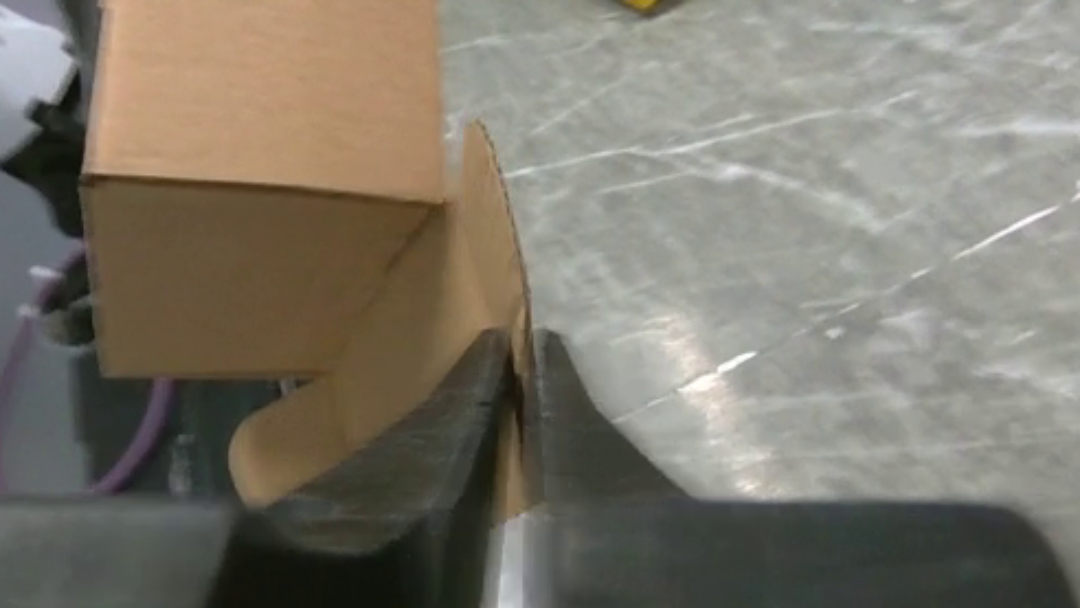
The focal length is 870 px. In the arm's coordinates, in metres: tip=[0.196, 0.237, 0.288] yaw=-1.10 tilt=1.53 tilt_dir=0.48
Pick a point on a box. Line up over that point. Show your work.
Box: at (266, 156)
Going straight down, the gripper lands at: (518, 352)
Offset right in the image ≈ -0.038 m
Offset up in the image ≈ 0.027 m
Image right, in the arm's axes = (cos(yaw), sin(yaw)) = (cos(-1.10), sin(-1.10)) = (0.454, -0.891)
Image up, in the arm's axes = (-sin(yaw), cos(yaw)) = (0.891, 0.454)
Move = offset right × image right + offset up × image up = -0.038 × (0.454, -0.891) + 0.027 × (0.891, 0.454) = (0.007, 0.046) m
New position = tip + move = (0.196, 0.237) + (0.007, 0.046) = (0.203, 0.283) m
Length of the move = √(0.007² + 0.046²) = 0.047 m
Lined up already (within 0.02 m)? 0.047 ≥ 0.02, so no
